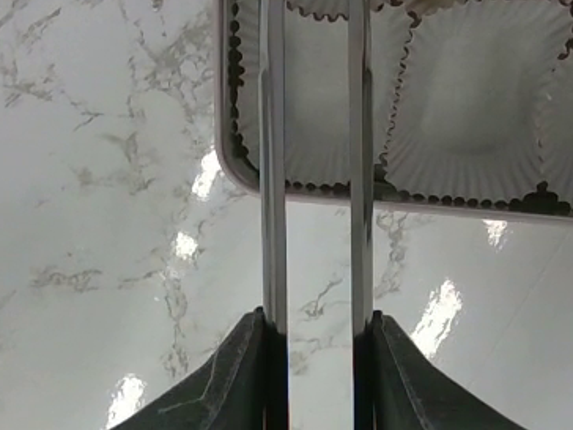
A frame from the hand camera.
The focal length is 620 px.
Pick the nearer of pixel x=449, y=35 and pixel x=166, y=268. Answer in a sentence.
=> Pixel x=449, y=35 is the nearer one.
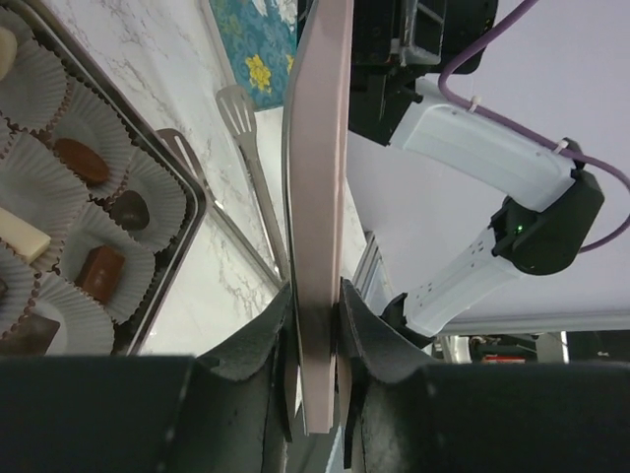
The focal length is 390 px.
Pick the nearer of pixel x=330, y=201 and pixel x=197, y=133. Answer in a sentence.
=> Pixel x=330, y=201 is the nearer one.
